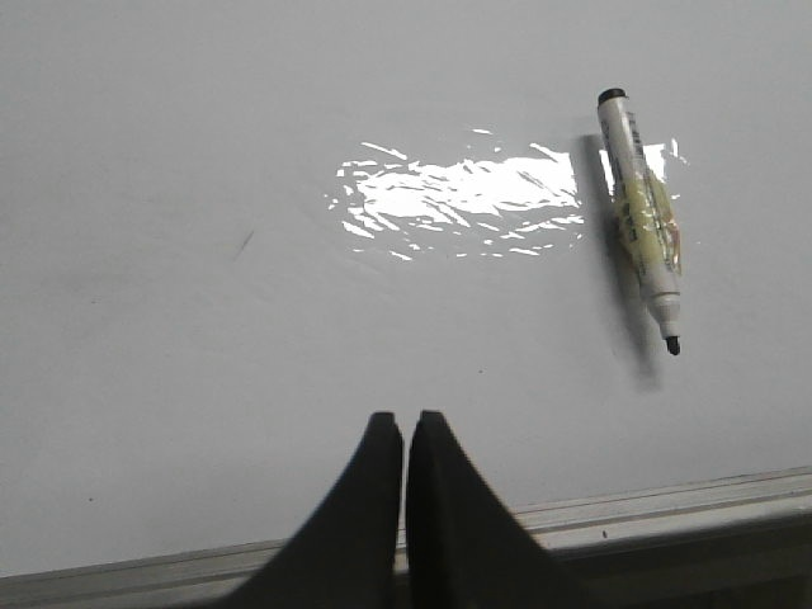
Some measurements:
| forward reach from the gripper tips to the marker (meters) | 0.164 |
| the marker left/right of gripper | right |
